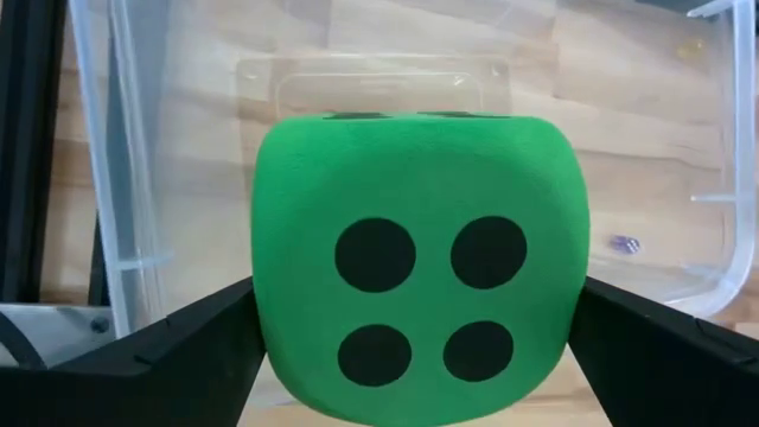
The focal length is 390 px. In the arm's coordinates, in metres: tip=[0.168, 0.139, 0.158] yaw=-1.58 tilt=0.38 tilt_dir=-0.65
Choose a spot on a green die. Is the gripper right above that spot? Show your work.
Green die: at (418, 260)
Spot straight below the gripper: (418, 283)
Gap right in the image ~ -0.009 m
Gap up in the image ~ 0.011 m
Image right, in the arm's axes = (cos(yaw), sin(yaw)) = (cos(-1.58), sin(-1.58)) = (-0.009, -1.000)
Image up, in the arm's axes = (-sin(yaw), cos(yaw)) = (1.000, -0.009)
Move = gap right * image right + gap up * image up = -0.009 * (-0.009, -1.000) + 0.011 * (1.000, -0.009) = (0.011, 0.009) m
Target = tip + move = (0.168, 0.139) + (0.011, 0.009) = (0.179, 0.148) m
Length of the move = sqrt(0.011**2 + 0.009**2) = 0.014 m
Lined up (within 0.02 m)? 0.014 < 0.02, so yes
